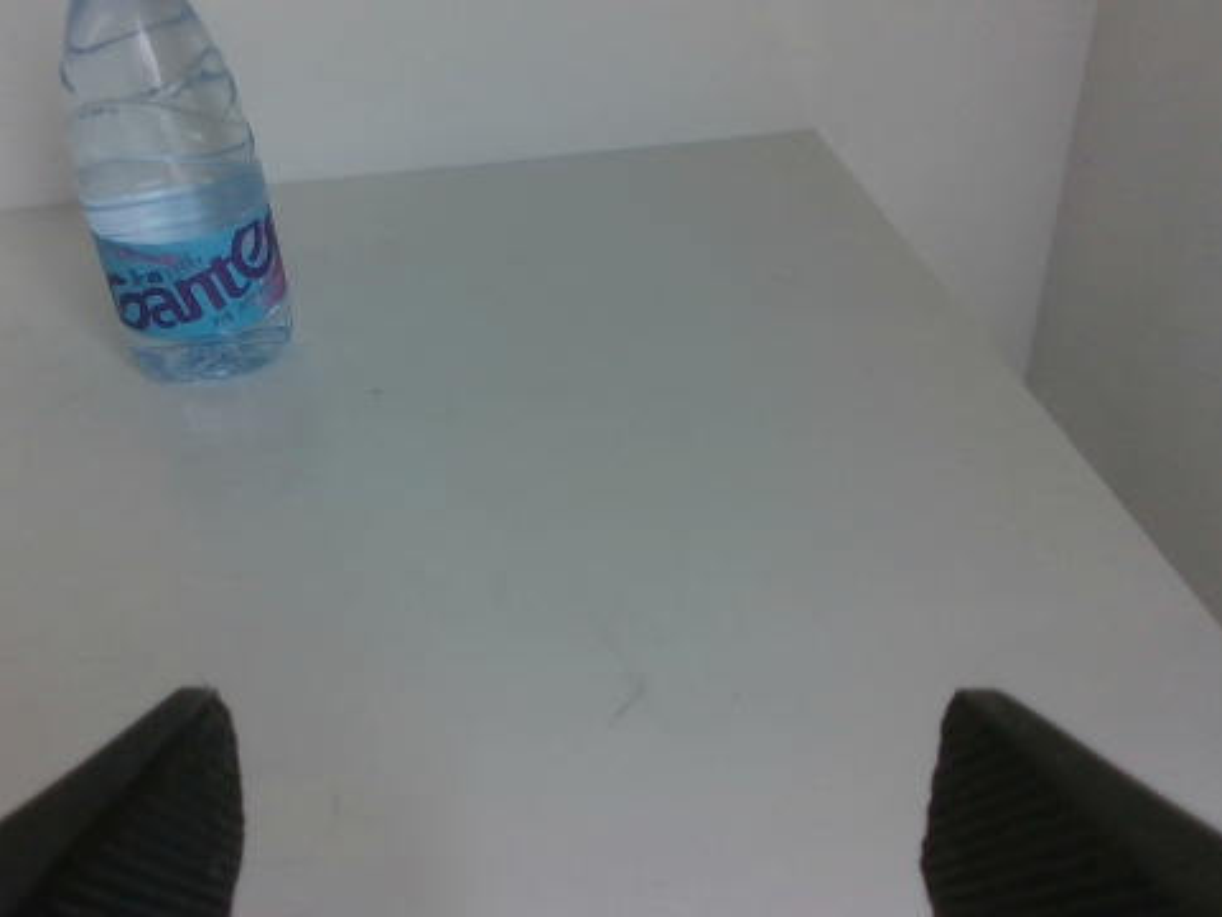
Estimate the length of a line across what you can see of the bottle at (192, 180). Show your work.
Actual span ≈ 6.5 cm
Endpoints: (83, 203), (260, 166)
Span in the image = √((260 − 83)² + (203 − 166)²) = 181 px
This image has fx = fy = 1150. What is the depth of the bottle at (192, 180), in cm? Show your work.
Depth = focal length × actual span ÷ span in the image = 1150 × 6.5 ÷ 181 = 41.3 cm
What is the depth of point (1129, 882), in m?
0.082
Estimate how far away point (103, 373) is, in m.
0.476
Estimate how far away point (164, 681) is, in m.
0.324
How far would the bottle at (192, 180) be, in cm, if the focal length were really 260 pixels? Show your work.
Depth = focal length × actual span ÷ span in the image = 260 × 6.5 ÷ 181 = 9.3 cm
